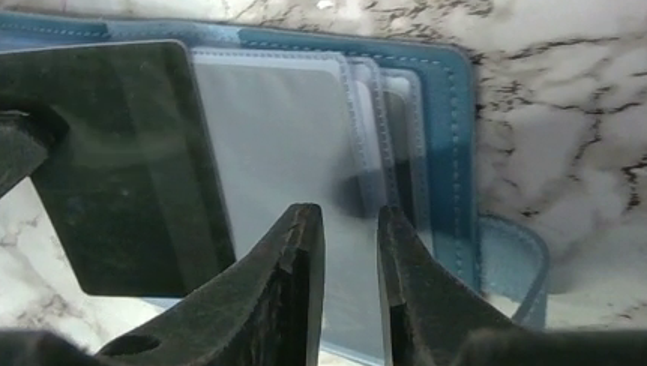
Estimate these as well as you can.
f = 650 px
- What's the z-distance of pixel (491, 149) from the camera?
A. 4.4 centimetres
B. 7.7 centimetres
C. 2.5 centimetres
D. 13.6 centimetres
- D. 13.6 centimetres
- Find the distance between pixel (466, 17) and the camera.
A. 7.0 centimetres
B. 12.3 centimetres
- B. 12.3 centimetres
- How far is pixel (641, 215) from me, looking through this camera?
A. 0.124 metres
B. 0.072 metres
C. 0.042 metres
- A. 0.124 metres
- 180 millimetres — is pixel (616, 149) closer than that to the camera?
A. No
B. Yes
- B. Yes
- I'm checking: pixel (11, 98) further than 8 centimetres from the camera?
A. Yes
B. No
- A. Yes
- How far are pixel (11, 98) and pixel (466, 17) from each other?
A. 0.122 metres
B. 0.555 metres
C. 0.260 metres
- A. 0.122 metres
